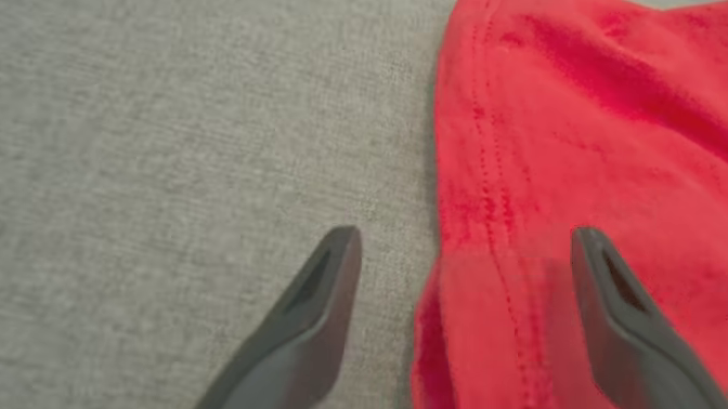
> camera to pixel [527, 95] distance pls
A) 3.8 inches
B) 6.2 inches
B)
> What's the camera's distance to pixel [88, 266]?
A) 1.5 inches
B) 4.6 inches
C) 8.0 inches
D) 2.7 inches
B)
> When you look at this photo, can you tell me which of the two, pixel [146, 271] or pixel [345, 171], is positioned farther away from the camera that took it?
A) pixel [345, 171]
B) pixel [146, 271]
A)
> camera to pixel [57, 103] distance pls
A) 2.5 inches
B) 5.6 inches
C) 1.7 inches
D) 3.8 inches
B)
> What's the depth of pixel [91, 114] in this frame?
A) 3.4 inches
B) 5.5 inches
C) 2.1 inches
D) 9.1 inches
B)
> From where this photo was taken, how far away is pixel [720, 154]?
A) 1.4 inches
B) 13.4 inches
C) 3.0 inches
D) 6.3 inches
D)
> Now find how far pixel [91, 114] is from pixel [146, 271].
A) 6.3 inches
B) 11.7 inches
C) 3.4 inches
D) 1.9 inches
D)
